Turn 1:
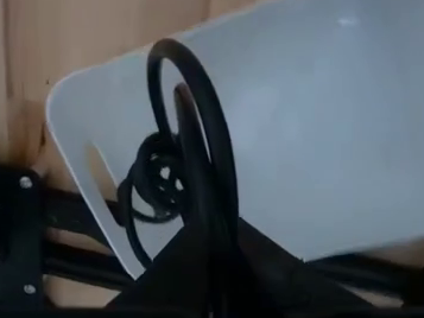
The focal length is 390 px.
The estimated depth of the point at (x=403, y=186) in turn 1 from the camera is 29 cm.
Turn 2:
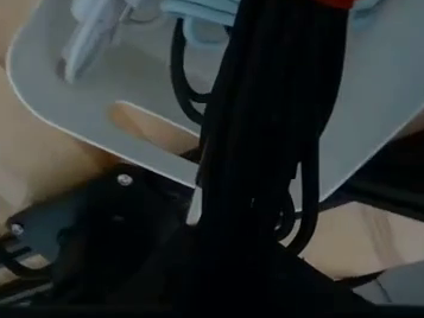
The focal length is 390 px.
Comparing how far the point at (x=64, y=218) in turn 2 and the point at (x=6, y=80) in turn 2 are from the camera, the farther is the point at (x=64, y=218) in turn 2.
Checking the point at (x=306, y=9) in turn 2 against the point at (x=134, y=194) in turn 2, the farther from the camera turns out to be the point at (x=134, y=194) in turn 2.
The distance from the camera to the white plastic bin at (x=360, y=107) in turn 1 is 27 cm.
